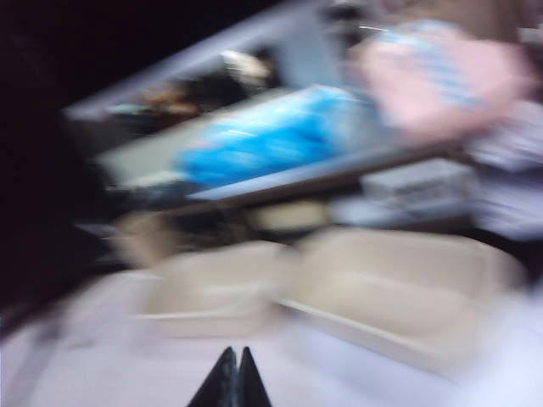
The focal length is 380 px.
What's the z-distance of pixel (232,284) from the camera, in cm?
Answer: 47
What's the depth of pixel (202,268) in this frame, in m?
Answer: 0.48
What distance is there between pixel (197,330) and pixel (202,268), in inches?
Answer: 4
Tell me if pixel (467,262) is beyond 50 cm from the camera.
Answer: No.
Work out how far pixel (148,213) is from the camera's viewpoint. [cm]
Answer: 56
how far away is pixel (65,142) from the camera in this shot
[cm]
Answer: 53
